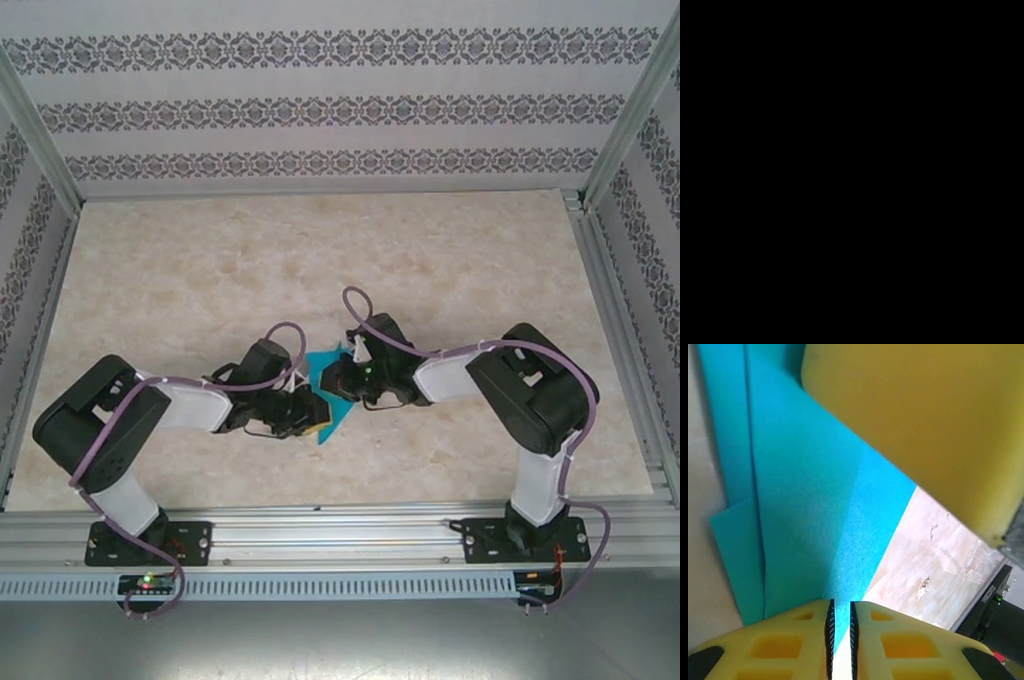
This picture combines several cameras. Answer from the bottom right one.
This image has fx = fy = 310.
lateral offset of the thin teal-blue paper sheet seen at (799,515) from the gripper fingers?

1.0 cm left, approximately.

